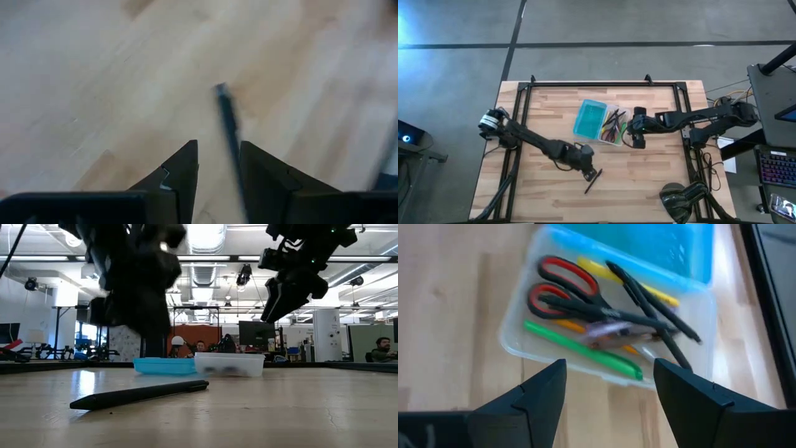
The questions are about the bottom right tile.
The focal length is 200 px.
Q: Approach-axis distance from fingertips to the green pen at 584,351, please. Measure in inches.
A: Still 3.7 in.
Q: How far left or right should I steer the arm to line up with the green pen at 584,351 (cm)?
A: Roughly 2.3 cm to the left for the green pen at 584,351.
